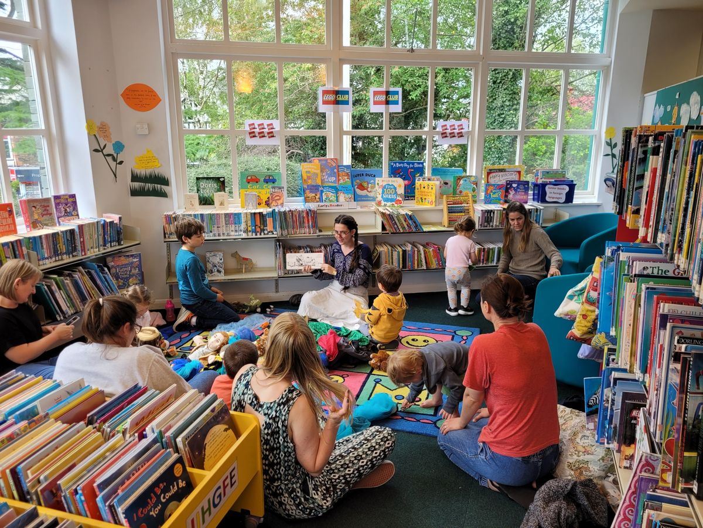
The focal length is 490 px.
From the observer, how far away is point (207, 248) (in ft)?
16.7

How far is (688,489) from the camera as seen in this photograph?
114 cm

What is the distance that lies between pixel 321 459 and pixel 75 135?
12.5 ft

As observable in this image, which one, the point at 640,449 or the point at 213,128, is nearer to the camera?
the point at 640,449

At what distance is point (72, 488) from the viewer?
4.49 feet

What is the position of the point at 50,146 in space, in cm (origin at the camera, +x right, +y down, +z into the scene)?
(-264, -103, 429)

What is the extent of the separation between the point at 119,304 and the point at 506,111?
16.0 feet

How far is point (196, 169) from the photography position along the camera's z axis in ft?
17.1

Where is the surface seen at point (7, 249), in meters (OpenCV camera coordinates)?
(-2.44, -0.11, 3.46)

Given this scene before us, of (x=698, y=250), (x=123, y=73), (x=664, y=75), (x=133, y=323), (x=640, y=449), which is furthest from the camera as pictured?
(x=664, y=75)

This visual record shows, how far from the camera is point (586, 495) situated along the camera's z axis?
2127 millimetres

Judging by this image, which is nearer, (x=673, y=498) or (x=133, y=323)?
(x=673, y=498)

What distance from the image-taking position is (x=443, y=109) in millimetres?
5539

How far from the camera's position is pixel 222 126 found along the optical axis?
5.12 m

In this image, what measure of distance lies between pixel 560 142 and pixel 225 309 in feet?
14.1

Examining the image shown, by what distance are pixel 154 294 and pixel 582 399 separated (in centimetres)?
401

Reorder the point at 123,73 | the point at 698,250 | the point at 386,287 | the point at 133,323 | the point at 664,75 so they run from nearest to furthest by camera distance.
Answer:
the point at 698,250
the point at 133,323
the point at 386,287
the point at 123,73
the point at 664,75

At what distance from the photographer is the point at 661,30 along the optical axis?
5273mm

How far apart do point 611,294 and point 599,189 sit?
14.9 feet

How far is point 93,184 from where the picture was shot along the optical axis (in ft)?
14.4

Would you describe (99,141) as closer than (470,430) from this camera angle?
No

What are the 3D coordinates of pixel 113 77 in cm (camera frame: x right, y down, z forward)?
(-218, -171, 449)

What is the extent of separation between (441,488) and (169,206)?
3.71m
